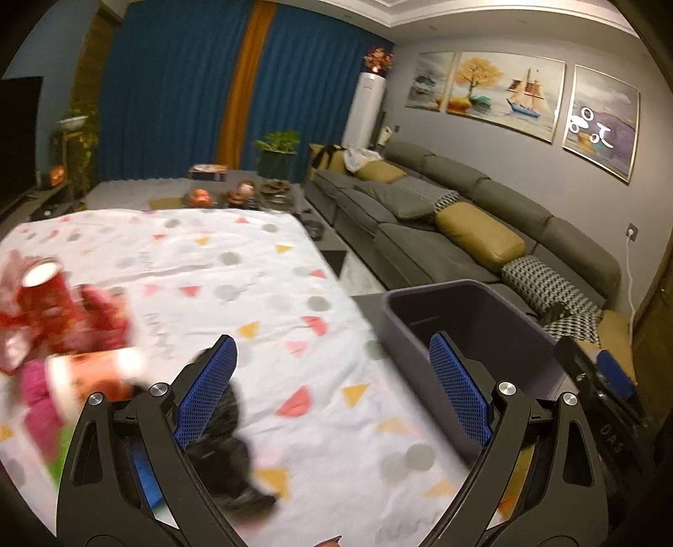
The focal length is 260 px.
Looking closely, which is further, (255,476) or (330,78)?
(330,78)

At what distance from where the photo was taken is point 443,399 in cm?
20.2

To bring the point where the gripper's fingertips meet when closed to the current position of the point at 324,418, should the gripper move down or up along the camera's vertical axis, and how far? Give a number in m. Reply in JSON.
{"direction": "down", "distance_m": 0.099}

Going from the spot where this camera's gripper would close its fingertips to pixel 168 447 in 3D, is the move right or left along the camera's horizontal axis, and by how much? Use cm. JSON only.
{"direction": "left", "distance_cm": 4.2}

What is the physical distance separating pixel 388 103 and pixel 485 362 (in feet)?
11.290

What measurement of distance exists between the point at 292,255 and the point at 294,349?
0.658 feet

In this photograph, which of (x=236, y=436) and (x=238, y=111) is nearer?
(x=236, y=436)

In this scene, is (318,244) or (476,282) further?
(318,244)

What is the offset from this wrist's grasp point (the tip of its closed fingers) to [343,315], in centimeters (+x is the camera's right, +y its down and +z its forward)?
(1.3, 2.6, 20.0)

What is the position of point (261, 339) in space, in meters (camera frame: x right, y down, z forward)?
(-0.077, 0.077, 0.262)

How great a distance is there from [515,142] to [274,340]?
7.309 ft

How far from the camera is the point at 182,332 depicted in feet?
0.772

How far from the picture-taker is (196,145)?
2.466 meters

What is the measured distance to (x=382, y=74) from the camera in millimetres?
2604

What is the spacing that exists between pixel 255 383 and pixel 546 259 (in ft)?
5.750

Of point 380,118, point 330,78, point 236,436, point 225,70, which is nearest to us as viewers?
point 236,436

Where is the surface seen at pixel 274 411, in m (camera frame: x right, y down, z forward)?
(-0.052, 0.125, 0.195)

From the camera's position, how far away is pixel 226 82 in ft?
7.187

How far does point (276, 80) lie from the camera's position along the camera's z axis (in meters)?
2.411

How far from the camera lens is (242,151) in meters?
2.759

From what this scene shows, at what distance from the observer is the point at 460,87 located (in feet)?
6.018

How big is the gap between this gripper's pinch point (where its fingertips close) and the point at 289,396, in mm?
123

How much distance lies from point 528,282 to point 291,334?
134.6 centimetres

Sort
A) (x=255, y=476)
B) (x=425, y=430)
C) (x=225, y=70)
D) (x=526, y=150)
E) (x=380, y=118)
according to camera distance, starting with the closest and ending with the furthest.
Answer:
(x=255, y=476)
(x=425, y=430)
(x=526, y=150)
(x=225, y=70)
(x=380, y=118)

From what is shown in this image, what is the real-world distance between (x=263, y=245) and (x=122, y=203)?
2.365 metres

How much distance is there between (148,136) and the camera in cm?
211.1

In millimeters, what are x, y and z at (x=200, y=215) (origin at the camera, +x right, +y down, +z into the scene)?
(-272, -108, 465)
